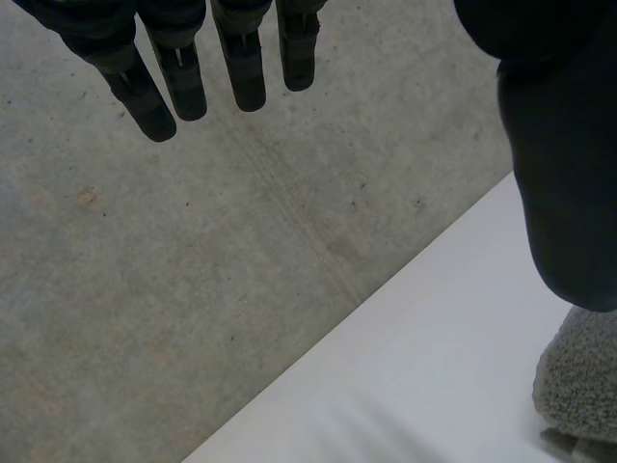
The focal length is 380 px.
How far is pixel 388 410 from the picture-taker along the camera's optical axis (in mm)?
372

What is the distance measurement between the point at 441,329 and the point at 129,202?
1.578 ft

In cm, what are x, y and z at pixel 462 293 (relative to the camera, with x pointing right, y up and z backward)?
(19.3, -7.4, -47.6)

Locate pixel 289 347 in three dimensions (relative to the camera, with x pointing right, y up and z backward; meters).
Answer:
(-0.033, -0.191, -0.638)

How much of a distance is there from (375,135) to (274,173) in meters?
0.209

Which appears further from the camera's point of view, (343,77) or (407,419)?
(343,77)

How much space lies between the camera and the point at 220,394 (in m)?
0.602

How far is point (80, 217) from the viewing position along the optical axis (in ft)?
1.843

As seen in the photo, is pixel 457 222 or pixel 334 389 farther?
pixel 457 222

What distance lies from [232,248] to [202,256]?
0.160 feet

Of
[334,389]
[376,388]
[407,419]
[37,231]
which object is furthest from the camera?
[37,231]

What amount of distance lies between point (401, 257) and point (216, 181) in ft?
1.177

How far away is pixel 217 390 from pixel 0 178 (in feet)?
1.464

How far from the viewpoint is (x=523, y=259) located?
0.456m

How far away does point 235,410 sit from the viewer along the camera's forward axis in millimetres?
605

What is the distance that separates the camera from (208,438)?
0.591 meters

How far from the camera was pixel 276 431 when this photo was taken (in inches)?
18.82

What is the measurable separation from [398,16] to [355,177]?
34.1cm

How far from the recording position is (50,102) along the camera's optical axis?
56.0cm

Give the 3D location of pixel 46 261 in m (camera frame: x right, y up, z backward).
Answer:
(-0.383, -0.040, -0.547)

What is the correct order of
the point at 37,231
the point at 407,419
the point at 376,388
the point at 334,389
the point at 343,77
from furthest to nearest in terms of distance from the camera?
the point at 343,77 → the point at 37,231 → the point at 334,389 → the point at 376,388 → the point at 407,419

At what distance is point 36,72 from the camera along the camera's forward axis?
558mm

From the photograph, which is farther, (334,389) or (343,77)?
(343,77)
